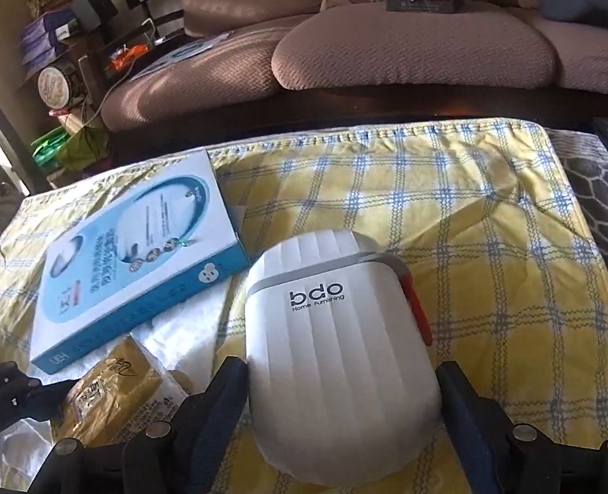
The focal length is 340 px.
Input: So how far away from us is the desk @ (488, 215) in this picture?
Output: roughly 0.183 meters
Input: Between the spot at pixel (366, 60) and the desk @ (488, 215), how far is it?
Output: roughly 0.595 meters
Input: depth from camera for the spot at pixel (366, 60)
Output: roughly 0.641 meters
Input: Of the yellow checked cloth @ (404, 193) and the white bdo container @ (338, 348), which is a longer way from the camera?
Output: the yellow checked cloth
